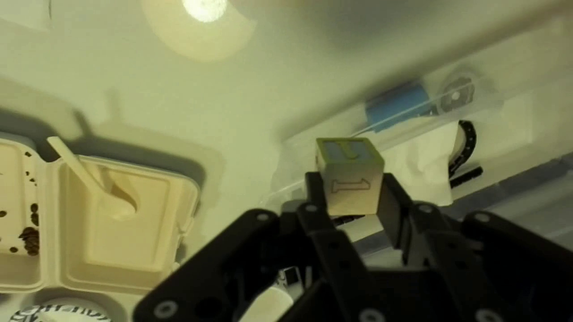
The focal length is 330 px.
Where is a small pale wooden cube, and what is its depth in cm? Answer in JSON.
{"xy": [349, 159], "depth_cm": 15.4}
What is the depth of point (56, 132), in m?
0.35
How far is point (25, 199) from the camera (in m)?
0.39
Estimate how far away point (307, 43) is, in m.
0.32
